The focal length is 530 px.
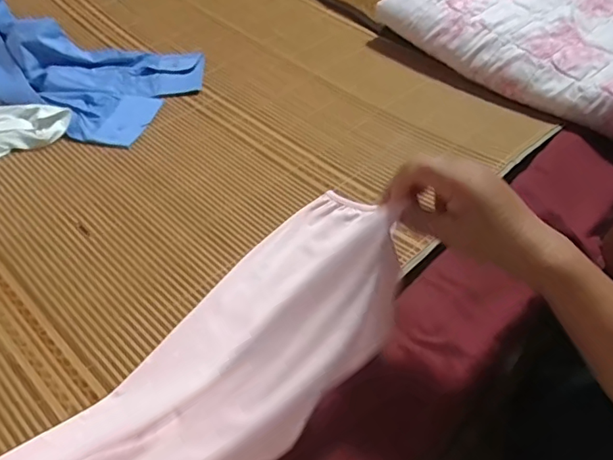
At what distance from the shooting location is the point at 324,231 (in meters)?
0.598

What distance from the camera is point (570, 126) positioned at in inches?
26.96

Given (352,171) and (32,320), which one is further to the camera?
(352,171)

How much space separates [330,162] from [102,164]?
294 mm

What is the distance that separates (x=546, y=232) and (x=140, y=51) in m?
0.763

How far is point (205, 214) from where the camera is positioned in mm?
667

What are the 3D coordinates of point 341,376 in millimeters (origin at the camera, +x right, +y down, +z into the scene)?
(29, 118, 428)

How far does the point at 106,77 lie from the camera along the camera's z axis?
2.821 ft

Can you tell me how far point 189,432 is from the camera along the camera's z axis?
0.416 m

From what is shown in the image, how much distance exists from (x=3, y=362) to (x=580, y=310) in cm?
51.2

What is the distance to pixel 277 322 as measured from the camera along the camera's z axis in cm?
44.0

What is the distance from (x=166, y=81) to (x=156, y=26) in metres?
0.173

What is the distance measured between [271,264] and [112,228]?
0.206 metres

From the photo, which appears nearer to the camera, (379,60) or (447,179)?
(447,179)

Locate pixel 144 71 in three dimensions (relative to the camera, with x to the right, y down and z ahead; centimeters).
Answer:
(-25.4, -25.3, 87.4)

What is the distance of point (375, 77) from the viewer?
0.825m

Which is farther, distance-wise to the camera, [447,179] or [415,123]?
[415,123]

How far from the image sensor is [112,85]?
2.782 ft

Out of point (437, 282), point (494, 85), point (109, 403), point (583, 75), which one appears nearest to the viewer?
point (109, 403)

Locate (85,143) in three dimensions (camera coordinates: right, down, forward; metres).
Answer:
(-0.295, -0.118, 0.754)

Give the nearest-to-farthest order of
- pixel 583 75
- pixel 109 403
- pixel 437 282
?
pixel 109 403 < pixel 437 282 < pixel 583 75

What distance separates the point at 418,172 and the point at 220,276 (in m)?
0.269

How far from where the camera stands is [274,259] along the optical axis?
0.578 meters
